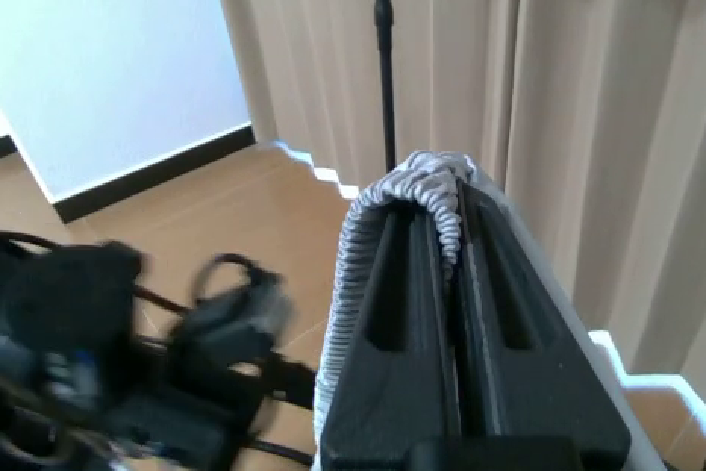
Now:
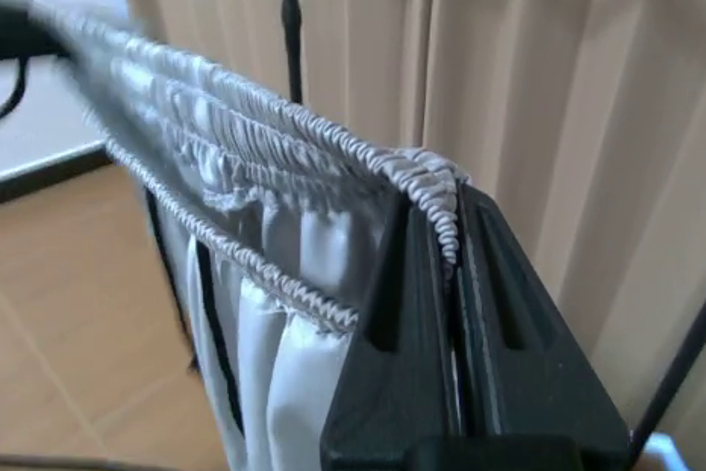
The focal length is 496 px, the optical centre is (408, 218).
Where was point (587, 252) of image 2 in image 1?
[685, 241]
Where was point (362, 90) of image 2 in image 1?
[449, 82]
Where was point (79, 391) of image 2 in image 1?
hidden
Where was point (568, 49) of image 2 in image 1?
[667, 31]
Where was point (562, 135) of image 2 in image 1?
[659, 120]
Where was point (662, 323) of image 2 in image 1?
out of view
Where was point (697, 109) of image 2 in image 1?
out of view
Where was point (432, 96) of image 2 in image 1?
[520, 85]
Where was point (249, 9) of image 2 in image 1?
[338, 9]
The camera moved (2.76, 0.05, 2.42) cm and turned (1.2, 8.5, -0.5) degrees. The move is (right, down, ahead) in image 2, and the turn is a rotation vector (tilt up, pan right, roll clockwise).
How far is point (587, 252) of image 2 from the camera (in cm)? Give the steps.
In image 1: (685, 241)
Lens distortion: small
Corrected for the turn = (685, 241) rotated by (-1.2, -8.5, 0.5) degrees = (595, 252)
Shift in x = 595 - 587 = 8 px, too small to triangulate
Estimated depth: about 93.4 cm
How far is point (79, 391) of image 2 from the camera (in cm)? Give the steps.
In image 1: hidden, so can't triangulate
Estimated depth: about 105.5 cm
